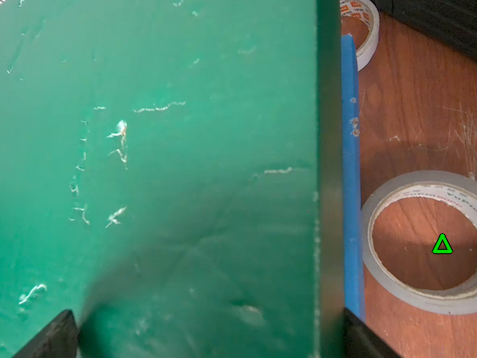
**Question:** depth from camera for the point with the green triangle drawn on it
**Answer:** ~22.9 centimetres

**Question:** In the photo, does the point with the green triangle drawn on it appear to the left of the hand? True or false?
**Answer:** False

